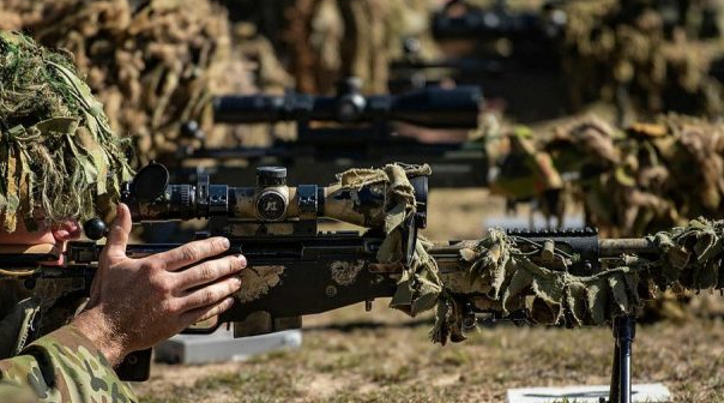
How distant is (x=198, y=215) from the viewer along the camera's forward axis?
8281 mm

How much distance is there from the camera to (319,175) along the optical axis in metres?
14.6

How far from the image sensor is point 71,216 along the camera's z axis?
8.46m

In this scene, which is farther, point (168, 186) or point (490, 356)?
point (490, 356)

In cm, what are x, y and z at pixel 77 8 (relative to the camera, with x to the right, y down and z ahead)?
(-188, -127, 1562)

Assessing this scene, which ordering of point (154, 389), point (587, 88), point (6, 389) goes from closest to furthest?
1. point (6, 389)
2. point (154, 389)
3. point (587, 88)

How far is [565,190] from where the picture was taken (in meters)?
14.7

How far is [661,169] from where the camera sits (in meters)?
14.2

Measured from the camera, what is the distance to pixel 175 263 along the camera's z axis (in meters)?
7.91

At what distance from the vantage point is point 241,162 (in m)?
16.3

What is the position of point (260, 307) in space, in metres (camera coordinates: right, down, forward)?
(-0.36, 0.37, 8.38)

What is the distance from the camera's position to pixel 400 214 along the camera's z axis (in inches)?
314

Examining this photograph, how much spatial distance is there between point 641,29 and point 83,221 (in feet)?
69.4

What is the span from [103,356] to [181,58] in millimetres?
8947

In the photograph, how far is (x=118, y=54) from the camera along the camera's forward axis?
1574 cm

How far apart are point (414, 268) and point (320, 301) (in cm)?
39

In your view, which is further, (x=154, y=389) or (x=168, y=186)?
(x=154, y=389)

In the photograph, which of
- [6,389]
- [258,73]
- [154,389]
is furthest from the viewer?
[258,73]

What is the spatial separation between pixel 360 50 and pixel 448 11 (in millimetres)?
4486

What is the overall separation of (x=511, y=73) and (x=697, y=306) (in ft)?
50.7

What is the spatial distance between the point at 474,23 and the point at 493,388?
700 inches

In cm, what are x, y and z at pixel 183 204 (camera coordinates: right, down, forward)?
(-62, 1, 830)

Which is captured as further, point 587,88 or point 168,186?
point 587,88
